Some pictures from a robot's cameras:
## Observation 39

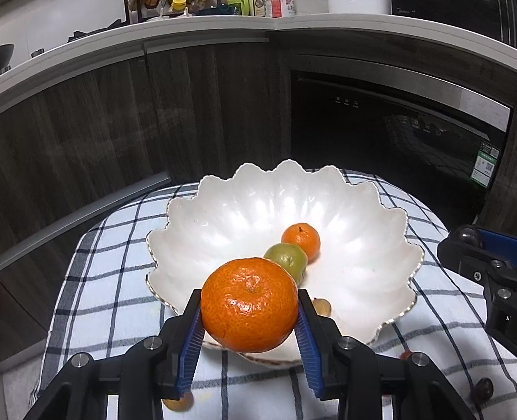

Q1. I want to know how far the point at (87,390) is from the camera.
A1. Around 4.4 cm.

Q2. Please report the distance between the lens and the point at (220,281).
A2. Around 10.0 cm.

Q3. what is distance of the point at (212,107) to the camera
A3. Around 62.6 cm.

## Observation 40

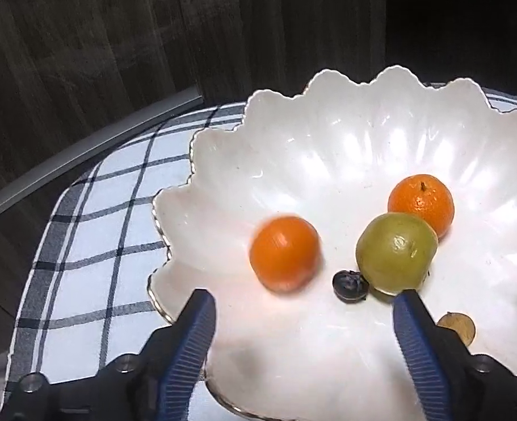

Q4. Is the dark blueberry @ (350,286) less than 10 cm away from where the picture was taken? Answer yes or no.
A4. No.

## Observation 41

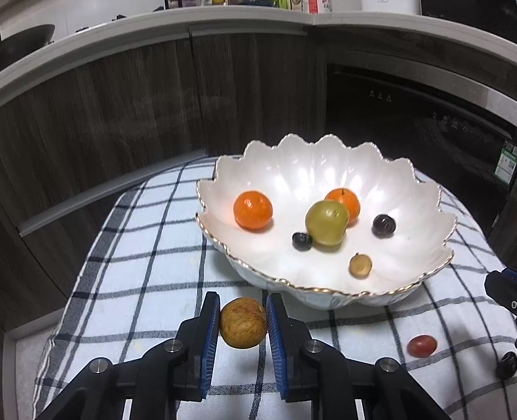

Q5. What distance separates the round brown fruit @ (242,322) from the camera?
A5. Around 9.9 cm.

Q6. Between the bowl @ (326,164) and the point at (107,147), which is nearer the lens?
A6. The bowl @ (326,164).

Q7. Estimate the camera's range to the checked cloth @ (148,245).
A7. Around 28.0 cm.

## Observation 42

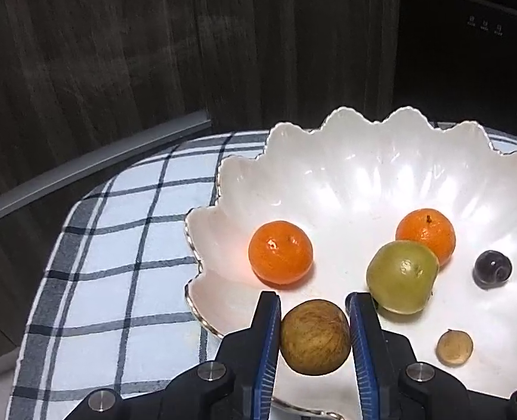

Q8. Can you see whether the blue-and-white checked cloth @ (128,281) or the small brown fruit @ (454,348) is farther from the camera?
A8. The blue-and-white checked cloth.

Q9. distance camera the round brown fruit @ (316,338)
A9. Around 10.6 cm.

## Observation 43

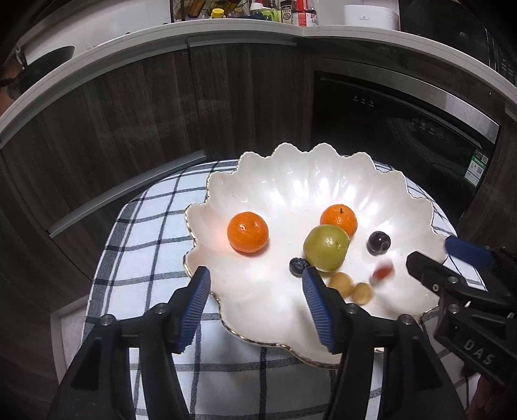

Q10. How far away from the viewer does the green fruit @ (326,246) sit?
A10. Around 17.4 cm.

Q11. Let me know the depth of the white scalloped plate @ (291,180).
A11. Around 28.2 cm.

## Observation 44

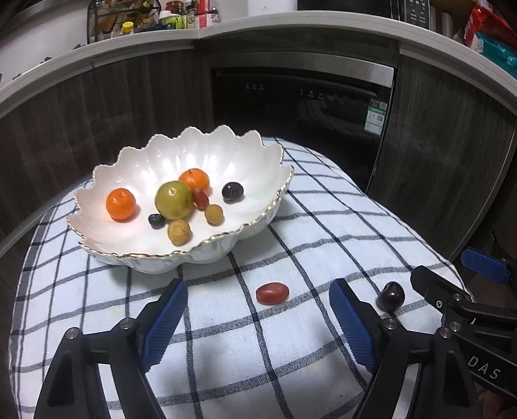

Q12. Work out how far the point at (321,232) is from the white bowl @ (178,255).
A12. Around 16.5 cm.

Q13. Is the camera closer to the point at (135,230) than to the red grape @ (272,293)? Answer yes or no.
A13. No.

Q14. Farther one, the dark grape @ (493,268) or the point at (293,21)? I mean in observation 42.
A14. The point at (293,21).

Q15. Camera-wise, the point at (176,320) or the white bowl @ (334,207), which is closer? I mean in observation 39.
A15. The point at (176,320).

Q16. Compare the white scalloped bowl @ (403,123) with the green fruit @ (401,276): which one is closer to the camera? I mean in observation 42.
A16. The green fruit.

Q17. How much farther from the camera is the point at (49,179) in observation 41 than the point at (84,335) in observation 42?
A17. 19.9 cm.

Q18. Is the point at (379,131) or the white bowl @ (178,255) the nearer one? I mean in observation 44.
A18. The white bowl @ (178,255).

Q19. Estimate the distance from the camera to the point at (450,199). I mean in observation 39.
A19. Around 44.0 cm.

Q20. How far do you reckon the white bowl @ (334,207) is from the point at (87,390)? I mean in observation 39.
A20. Around 33.5 cm.

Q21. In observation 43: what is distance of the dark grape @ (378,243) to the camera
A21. Around 19.8 cm.

